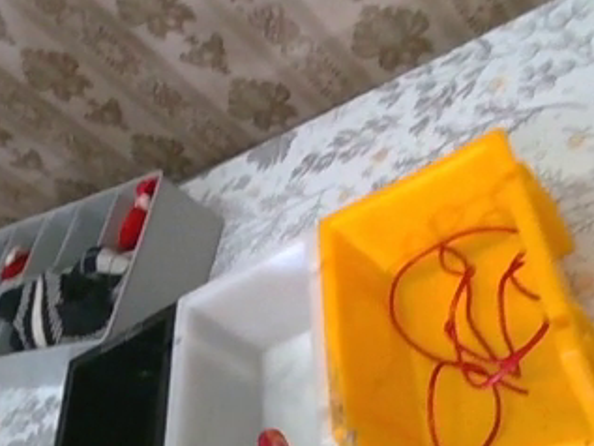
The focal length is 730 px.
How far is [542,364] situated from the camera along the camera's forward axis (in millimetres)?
388

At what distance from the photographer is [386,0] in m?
0.570

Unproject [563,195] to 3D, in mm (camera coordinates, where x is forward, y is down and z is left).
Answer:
(440, -16, -156)

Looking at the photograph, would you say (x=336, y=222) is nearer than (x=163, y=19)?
Yes

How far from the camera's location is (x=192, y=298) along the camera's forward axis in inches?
19.27

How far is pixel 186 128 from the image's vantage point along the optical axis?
71.8cm

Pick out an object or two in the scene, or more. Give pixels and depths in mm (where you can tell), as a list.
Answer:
- loose red cable (503, 362)
- grey divided tray (162, 250): 590 mm
- yellow bin (587, 445): 310 mm
- black bin (109, 426): 542 mm
- white bin (240, 360): 508 mm

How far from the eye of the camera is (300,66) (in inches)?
24.98

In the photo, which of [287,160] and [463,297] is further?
[287,160]

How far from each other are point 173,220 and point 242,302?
148 mm

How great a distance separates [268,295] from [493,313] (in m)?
0.143

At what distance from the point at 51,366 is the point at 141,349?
0.493ft

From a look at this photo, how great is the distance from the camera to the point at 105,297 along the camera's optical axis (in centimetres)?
57.2

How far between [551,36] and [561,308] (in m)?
0.264

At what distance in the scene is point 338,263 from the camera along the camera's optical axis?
16.56 inches

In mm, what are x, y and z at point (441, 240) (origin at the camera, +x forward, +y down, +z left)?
(443, 11, -86)

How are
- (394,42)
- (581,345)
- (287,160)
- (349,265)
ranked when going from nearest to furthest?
1. (581,345)
2. (349,265)
3. (394,42)
4. (287,160)

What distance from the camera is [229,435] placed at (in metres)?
0.464
